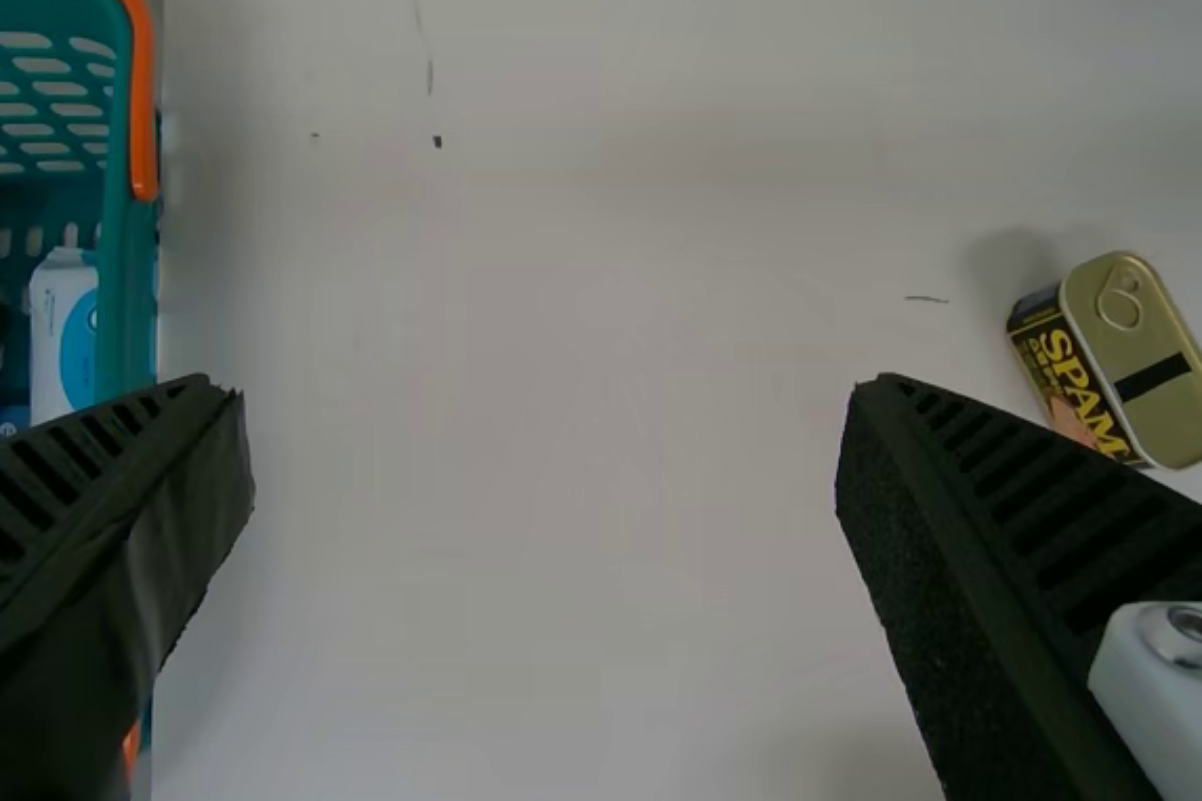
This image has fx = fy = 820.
- camera-nearest of the white package and the tin: The tin.
- the tin length: 0.10 m.
- d(the tin @ x=1148, y=360, the white package @ x=64, y=335): 0.54 m.
